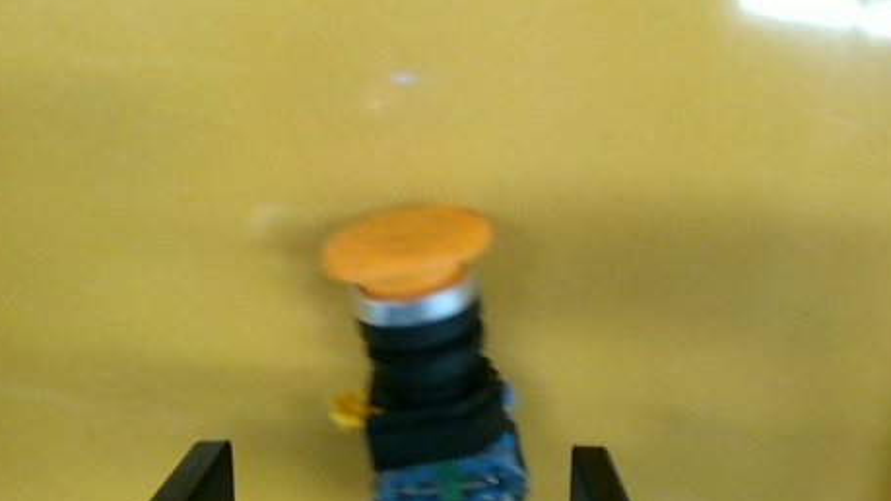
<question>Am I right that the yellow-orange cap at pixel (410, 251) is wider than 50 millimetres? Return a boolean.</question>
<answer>False</answer>
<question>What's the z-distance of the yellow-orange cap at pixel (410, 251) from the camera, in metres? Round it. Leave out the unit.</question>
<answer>0.17</answer>
